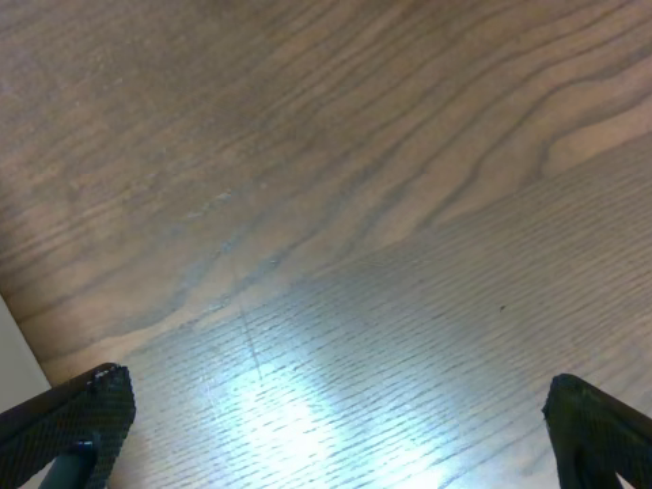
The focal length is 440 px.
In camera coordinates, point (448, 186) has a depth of 250 millimeters.
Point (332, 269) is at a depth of 259 millimeters.
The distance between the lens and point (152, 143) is 247 millimeters.
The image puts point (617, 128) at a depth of 243 millimeters.
